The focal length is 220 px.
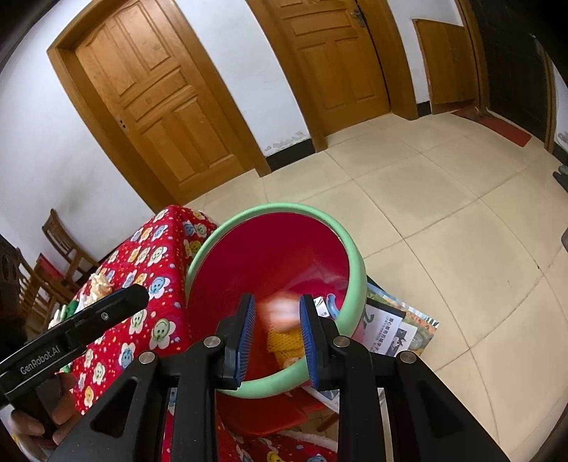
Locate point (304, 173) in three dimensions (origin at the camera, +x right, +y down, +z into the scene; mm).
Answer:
(159, -447, 1356)

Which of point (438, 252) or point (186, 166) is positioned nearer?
point (438, 252)

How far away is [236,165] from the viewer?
163.5cm

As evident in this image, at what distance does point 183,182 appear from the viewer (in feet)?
5.425

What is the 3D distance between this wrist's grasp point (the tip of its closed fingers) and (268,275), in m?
0.262

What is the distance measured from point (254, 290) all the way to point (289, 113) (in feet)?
4.181

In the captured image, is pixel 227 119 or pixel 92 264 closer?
pixel 227 119

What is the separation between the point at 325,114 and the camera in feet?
4.867

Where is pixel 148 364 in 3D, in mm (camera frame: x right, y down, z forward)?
(-49, 45, 62)

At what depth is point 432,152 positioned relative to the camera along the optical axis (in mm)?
1016

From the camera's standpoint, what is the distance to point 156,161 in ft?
4.842

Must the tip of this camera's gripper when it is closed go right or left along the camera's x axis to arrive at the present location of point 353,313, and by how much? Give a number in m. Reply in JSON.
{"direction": "right", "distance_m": 0.060}

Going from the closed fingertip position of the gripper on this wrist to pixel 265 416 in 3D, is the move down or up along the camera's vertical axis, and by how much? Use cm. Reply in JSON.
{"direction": "down", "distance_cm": 17.8}

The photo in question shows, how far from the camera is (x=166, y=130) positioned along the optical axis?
4.377ft

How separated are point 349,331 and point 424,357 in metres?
0.558

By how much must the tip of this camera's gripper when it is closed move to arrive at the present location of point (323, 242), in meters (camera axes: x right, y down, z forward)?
(0.058, -0.038, 0.164)

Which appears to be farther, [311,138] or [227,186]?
[227,186]

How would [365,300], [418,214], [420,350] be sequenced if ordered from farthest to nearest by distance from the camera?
[418,214]
[420,350]
[365,300]

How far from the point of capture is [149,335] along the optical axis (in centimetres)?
19.8

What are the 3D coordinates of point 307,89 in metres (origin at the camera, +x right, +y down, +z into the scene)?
(0.186, -1.021, 1.190)

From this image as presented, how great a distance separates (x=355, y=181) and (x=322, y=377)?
1.190 m

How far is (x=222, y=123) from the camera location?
4.545ft

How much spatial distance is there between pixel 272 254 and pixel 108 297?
269mm

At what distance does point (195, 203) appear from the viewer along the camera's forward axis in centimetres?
171.5

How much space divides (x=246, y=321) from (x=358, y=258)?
5.55 inches

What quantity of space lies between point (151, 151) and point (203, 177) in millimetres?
497

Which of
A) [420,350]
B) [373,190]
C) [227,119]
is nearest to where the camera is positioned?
[420,350]
